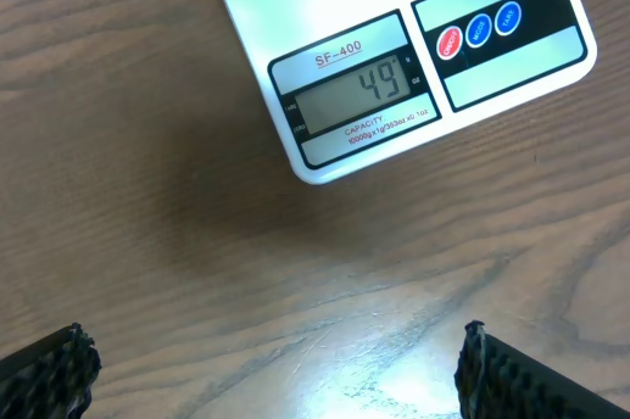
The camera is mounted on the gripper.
Q: Would you mind estimating how wide the display at (372, 85) is (m)? Answer in JSON.
A: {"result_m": 0.019}
Q: Distance of the display at (372, 85) from the lens (m)? Answer in JSON.
A: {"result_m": 0.185}
Q: Length of the display at (372, 85) (longest side) (m)? Answer in JSON.
A: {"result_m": 0.051}
